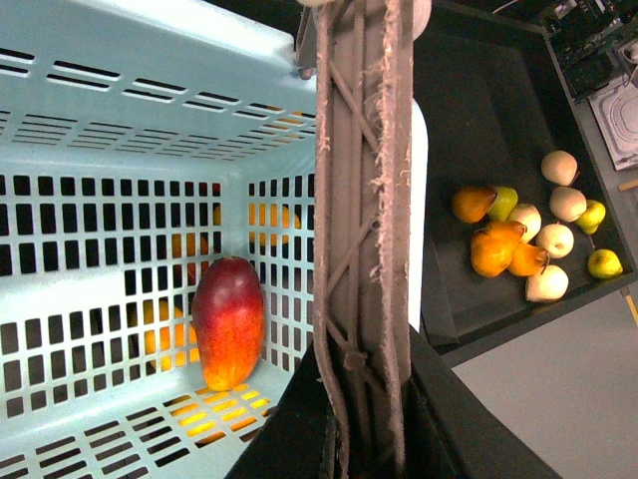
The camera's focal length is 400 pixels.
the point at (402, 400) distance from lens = 7.6 cm
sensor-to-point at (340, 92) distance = 7.3 cm
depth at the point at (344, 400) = 7.0 cm
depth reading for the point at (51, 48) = 14.1 cm
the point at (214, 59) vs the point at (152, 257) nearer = the point at (214, 59)
